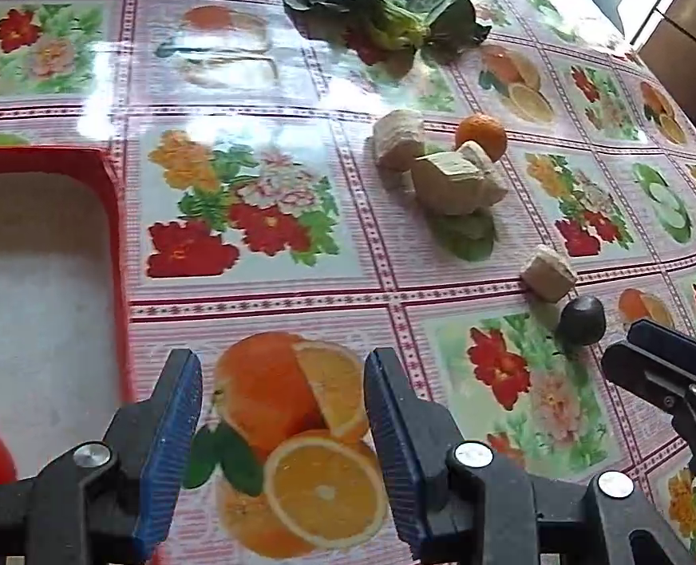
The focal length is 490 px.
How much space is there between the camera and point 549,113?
1.262 feet

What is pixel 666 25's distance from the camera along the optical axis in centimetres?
115.2

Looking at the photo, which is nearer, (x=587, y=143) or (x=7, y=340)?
(x=7, y=340)

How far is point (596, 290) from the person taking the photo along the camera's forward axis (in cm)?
28.8

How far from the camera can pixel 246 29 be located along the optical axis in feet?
0.986

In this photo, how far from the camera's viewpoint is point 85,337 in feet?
0.553

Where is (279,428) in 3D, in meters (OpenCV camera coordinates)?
(-0.025, 0.056, 0.181)

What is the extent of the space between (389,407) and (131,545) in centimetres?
5.6

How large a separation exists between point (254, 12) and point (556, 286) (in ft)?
0.896

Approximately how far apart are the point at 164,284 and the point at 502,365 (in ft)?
0.533

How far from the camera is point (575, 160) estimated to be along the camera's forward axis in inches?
14.25

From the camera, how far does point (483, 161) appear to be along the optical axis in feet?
0.883

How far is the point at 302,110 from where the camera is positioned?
278 millimetres

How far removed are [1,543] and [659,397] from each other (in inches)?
8.67

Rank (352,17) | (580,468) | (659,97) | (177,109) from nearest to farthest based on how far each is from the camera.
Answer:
(580,468) → (177,109) → (352,17) → (659,97)

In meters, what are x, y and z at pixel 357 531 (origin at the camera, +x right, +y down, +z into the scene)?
(0.006, 0.094, 0.169)

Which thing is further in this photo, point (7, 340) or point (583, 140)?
point (583, 140)

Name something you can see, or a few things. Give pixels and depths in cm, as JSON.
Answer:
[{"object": "red tray", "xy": [117, 270], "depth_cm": 17.1}, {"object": "worktop", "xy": [225, 86], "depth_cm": 26.9}]
